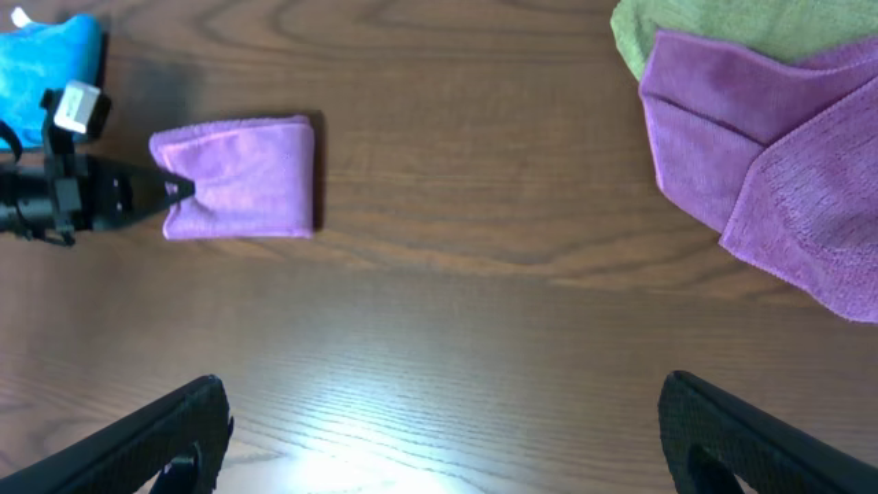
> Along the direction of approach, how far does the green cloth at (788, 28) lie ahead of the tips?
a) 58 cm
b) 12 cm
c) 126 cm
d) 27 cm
d
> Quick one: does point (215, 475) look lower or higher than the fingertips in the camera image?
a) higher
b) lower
b
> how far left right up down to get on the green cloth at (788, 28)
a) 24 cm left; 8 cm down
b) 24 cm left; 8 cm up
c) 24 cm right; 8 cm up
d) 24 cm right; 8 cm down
c
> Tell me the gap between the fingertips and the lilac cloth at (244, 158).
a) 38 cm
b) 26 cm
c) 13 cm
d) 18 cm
a
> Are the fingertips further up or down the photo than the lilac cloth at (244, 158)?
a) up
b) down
b
